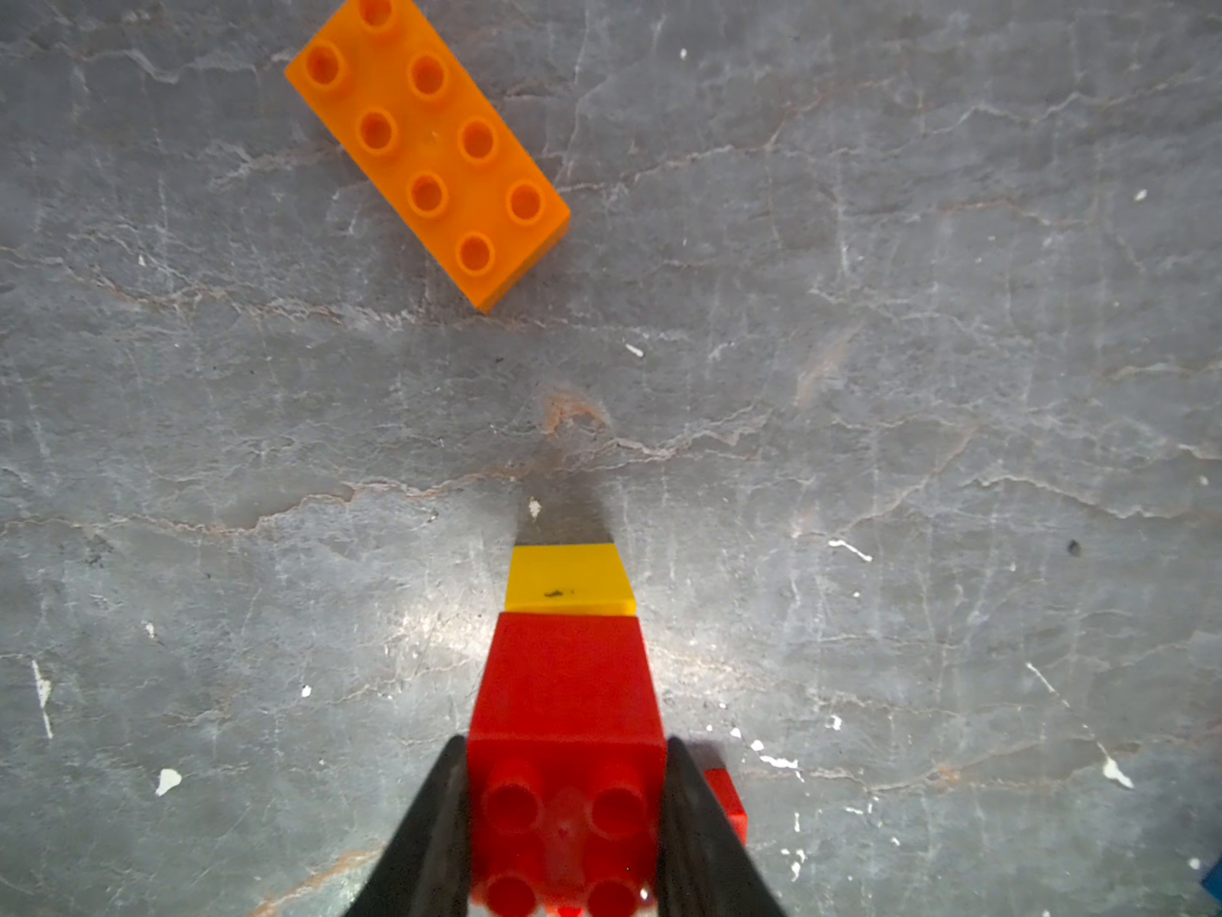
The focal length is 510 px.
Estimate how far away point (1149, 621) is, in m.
0.172
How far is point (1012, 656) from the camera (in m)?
0.172
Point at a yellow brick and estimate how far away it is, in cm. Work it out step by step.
Position in the image: (563, 578)
Edges: (509, 579), (628, 579)
Apparent size = 628 - 509 = 119 px
True size ≈ 3.1 cm
Distance = focal length * true size / apparent size = 510 * 3.1 / 119 = 13.3 cm
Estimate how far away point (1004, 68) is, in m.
0.137
